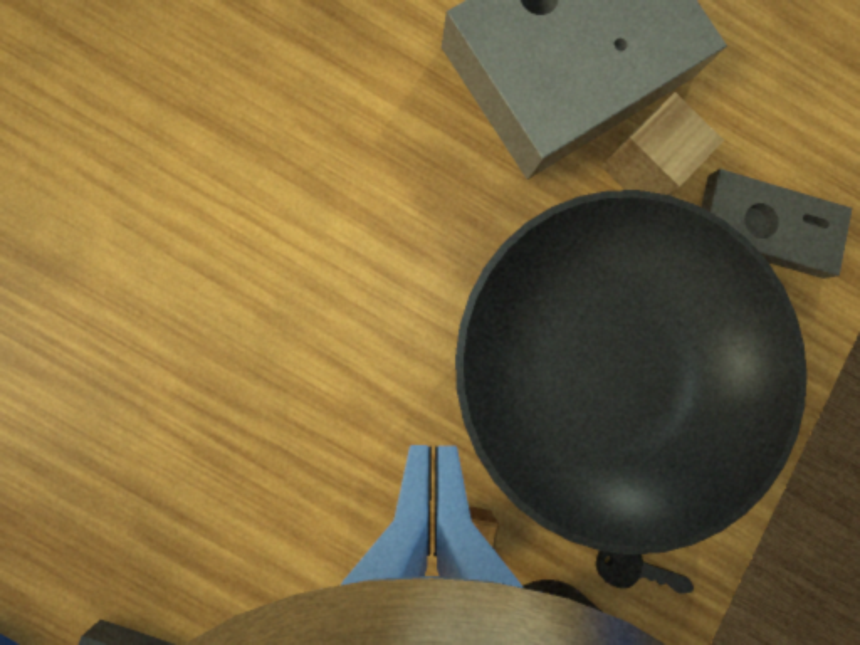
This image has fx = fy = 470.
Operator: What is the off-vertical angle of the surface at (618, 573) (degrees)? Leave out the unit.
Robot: 89
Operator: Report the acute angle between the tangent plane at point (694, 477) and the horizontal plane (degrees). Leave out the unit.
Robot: 45
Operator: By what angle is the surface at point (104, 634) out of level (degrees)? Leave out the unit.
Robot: 89
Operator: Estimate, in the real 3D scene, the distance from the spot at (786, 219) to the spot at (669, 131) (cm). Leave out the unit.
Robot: 7
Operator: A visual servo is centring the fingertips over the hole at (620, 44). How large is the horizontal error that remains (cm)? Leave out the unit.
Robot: 18
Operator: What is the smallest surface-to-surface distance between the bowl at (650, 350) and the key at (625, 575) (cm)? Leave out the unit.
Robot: 2
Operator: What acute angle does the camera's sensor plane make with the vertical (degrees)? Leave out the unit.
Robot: 84
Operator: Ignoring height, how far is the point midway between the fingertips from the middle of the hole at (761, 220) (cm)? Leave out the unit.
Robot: 18
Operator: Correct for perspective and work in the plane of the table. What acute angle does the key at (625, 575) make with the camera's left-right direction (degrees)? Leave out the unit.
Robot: 19
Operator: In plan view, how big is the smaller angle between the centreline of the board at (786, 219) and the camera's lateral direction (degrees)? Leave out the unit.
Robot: 15
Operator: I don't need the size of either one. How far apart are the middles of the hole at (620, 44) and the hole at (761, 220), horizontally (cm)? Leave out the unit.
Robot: 10
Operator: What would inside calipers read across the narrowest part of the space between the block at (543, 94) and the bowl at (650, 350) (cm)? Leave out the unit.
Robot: 2
